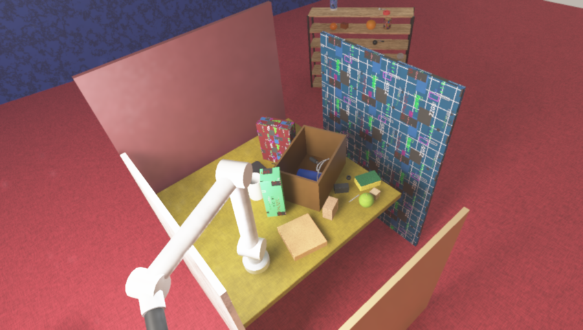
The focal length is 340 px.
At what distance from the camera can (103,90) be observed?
121.1 cm

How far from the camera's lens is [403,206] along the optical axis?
1896 mm

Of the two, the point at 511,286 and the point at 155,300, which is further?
the point at 511,286

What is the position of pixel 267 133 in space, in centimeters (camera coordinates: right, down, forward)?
(-10.7, -14.0, 150.0)

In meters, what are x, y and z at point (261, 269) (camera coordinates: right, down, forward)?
(-0.105, 0.365, 1.201)

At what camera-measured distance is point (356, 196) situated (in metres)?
1.424

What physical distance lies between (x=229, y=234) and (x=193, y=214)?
18.60 inches

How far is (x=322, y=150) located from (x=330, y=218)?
0.355 metres

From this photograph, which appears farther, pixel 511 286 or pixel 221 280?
pixel 511 286

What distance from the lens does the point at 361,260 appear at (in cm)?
196.8

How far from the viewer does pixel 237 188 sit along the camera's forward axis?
37.69 inches

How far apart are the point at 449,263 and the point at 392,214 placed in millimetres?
401

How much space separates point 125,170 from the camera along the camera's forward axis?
2699 millimetres

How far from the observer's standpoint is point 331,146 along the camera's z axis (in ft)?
5.007

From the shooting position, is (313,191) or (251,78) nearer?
(313,191)

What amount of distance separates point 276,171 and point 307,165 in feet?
1.079

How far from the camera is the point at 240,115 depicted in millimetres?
1676
